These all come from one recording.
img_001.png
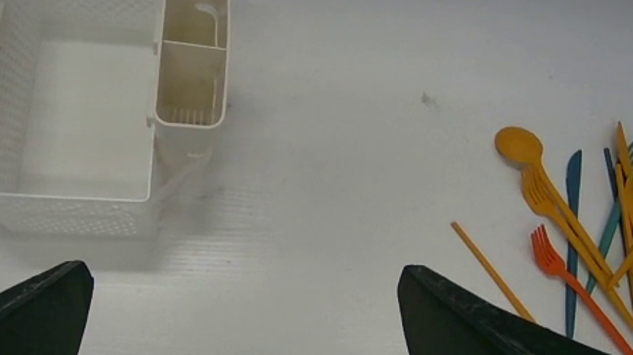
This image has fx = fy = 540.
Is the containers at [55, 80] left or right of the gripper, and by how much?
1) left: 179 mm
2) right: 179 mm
1
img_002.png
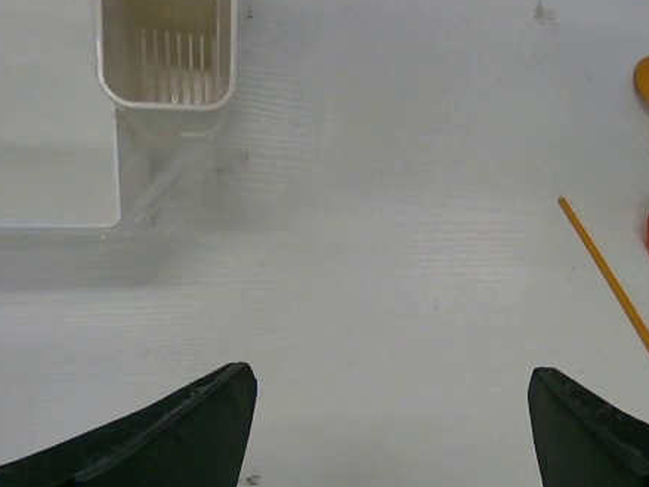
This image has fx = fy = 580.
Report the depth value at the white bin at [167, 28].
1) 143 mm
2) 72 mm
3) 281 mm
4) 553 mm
3
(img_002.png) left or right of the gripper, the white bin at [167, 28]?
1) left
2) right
1
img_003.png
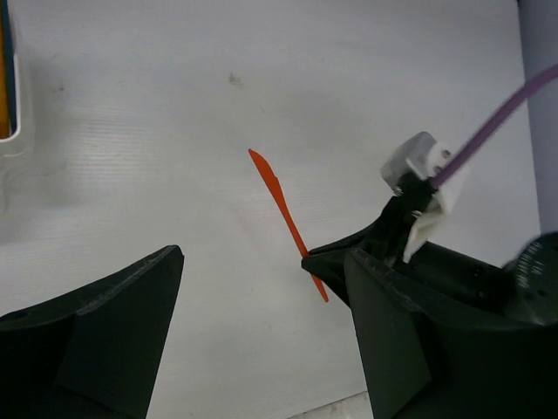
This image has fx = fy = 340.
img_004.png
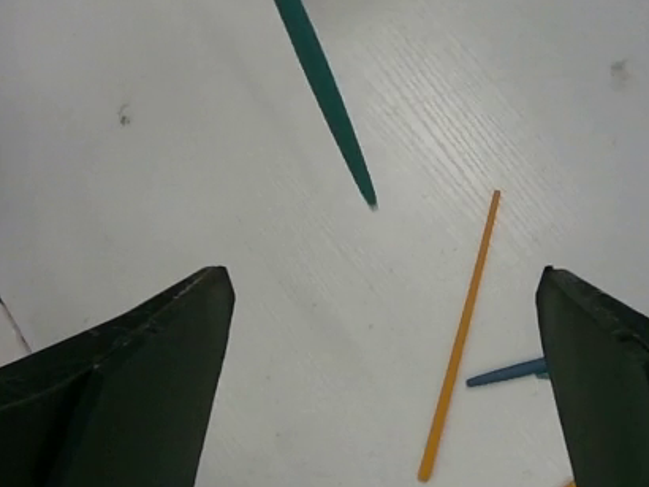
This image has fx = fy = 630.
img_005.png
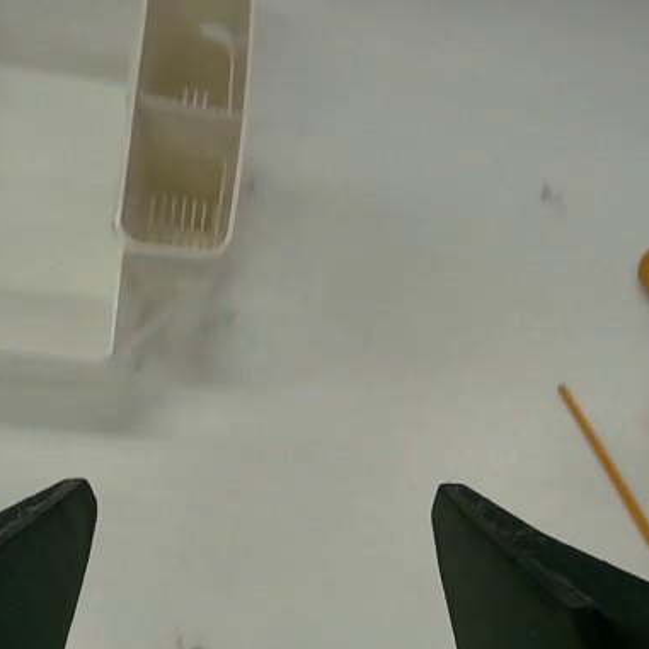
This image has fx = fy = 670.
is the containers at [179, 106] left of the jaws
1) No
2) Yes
2
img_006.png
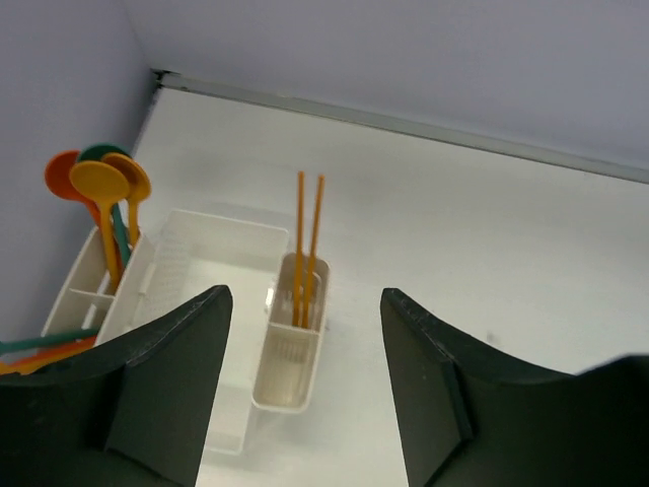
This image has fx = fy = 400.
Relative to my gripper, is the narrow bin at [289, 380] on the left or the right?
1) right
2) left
2
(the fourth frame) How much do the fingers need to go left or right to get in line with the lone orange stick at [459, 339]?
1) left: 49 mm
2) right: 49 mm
2
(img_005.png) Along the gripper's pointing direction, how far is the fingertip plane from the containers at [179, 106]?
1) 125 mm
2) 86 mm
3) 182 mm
3
